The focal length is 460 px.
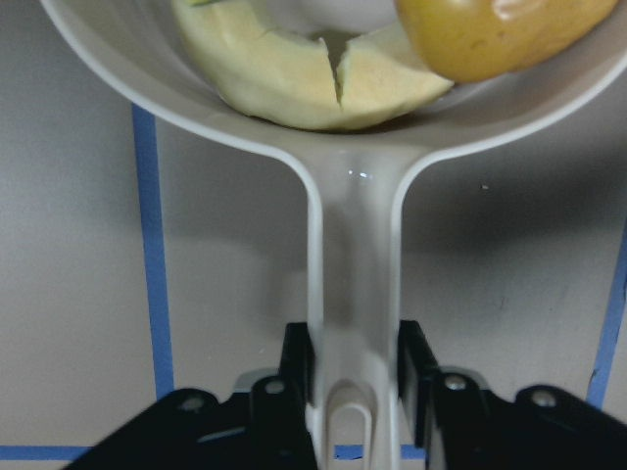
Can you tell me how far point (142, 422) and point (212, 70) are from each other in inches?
5.33

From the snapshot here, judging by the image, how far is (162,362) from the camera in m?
0.237

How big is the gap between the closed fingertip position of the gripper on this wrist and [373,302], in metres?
0.016

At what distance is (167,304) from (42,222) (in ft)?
0.224

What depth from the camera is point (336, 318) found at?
0.539ft

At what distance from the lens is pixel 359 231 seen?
0.539 ft

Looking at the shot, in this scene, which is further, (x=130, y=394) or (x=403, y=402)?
(x=130, y=394)

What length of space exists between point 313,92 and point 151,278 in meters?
0.120

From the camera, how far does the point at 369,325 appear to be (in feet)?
0.536

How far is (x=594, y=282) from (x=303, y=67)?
18.2cm

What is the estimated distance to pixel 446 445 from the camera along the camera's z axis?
0.084 m

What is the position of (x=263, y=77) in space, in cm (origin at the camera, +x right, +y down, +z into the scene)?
(-2.2, -6.0, 17.6)

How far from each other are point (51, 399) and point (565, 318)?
274mm

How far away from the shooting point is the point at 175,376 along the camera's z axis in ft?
0.785

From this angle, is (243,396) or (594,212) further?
(594,212)

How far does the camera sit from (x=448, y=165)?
0.215 meters

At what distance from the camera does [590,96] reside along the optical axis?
5.81 inches

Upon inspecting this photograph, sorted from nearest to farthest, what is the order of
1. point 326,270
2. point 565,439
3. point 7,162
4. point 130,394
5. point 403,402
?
point 565,439 < point 403,402 < point 326,270 < point 7,162 < point 130,394

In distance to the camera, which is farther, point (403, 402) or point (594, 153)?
point (594, 153)

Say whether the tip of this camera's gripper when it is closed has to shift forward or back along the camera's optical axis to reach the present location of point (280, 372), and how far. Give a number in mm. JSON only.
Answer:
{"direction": "back", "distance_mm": 42}

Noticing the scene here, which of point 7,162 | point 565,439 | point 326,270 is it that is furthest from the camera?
point 7,162

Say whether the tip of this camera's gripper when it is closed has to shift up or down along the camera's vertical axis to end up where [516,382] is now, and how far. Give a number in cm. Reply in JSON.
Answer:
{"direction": "down", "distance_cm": 4.3}

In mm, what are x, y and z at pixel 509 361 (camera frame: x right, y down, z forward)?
(101, 69, 246)

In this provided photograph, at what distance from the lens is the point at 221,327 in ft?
0.763

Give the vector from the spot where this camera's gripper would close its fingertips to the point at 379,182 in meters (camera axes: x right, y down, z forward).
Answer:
(0.009, -0.057, 0.001)

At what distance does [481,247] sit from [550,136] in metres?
0.060

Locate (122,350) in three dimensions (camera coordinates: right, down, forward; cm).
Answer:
(-10.1, 5.9, 23.4)
